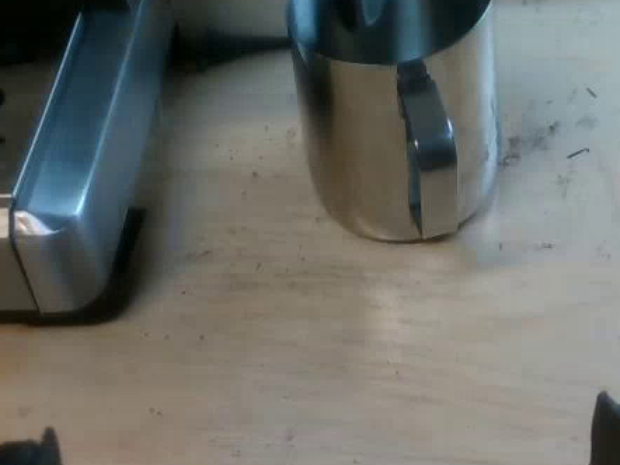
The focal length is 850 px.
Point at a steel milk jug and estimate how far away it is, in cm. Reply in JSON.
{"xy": [396, 115], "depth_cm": 28.8}
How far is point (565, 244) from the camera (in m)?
0.334
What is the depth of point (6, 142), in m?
0.332
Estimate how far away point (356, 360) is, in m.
0.319
